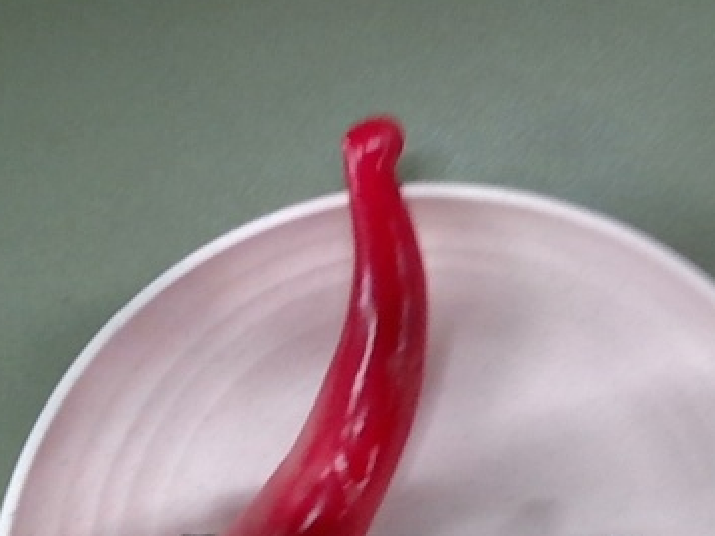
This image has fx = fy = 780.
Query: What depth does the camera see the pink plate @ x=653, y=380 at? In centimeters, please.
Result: ~18.0 centimeters
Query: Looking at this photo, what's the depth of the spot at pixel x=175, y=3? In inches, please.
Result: ~8.1 inches
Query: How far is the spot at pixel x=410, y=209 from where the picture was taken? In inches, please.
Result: ~6.8 inches
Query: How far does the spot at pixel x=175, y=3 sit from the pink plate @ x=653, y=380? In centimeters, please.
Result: ~15.3 centimeters
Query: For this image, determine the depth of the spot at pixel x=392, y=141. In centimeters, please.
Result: ~17.0 centimeters
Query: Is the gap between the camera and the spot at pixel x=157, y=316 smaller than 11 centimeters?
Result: No
